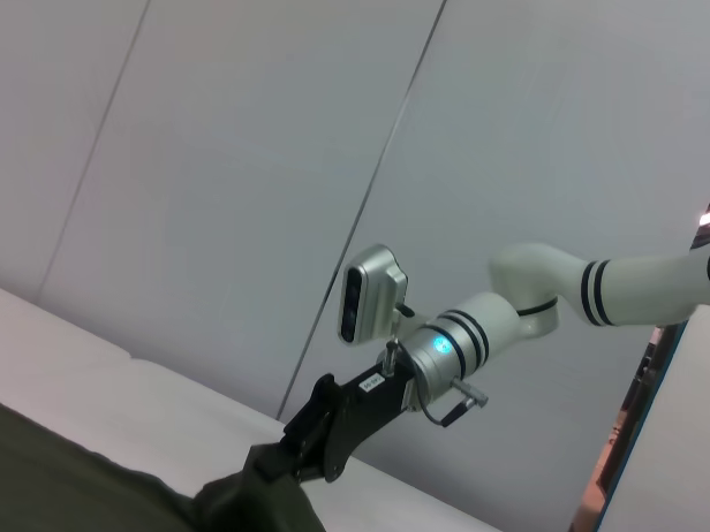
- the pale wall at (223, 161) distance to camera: 90.1 centimetres
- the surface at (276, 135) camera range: 88.7 centimetres
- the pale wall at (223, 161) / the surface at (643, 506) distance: 182.6 centimetres
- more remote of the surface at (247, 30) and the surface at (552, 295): the surface at (247, 30)
